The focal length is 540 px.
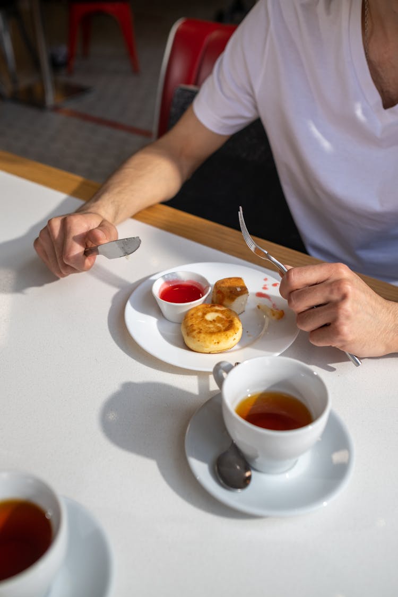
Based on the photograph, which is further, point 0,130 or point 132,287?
point 0,130

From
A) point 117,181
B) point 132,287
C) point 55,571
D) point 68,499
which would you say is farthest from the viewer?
point 117,181

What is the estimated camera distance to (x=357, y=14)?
1.12 meters

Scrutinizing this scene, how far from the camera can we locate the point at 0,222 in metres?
1.20

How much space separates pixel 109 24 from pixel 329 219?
5.75 m

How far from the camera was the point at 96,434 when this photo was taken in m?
0.74

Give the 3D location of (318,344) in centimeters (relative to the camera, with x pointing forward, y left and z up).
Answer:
(85, -19, -7)

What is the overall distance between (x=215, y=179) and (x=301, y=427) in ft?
3.67

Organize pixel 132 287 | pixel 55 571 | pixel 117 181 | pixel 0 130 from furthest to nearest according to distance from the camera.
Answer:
pixel 0 130, pixel 117 181, pixel 132 287, pixel 55 571

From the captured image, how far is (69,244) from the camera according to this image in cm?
100

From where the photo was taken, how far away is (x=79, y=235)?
1.02 metres

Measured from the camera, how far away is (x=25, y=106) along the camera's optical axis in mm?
4164

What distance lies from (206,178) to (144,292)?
76 centimetres

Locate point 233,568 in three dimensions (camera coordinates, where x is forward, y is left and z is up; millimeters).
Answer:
(589, -37, -293)

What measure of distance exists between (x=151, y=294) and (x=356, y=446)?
438mm

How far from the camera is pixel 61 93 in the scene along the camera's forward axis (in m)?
4.35

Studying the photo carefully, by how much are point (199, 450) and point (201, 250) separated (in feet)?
1.71

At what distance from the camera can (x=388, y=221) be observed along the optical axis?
1.24 meters

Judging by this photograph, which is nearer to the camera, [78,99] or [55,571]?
[55,571]

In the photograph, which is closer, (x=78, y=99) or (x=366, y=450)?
(x=366, y=450)

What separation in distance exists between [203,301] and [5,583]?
554 millimetres

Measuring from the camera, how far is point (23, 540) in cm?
53

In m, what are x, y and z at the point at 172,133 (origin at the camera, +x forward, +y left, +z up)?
(1.42, 0.07, 0.43)
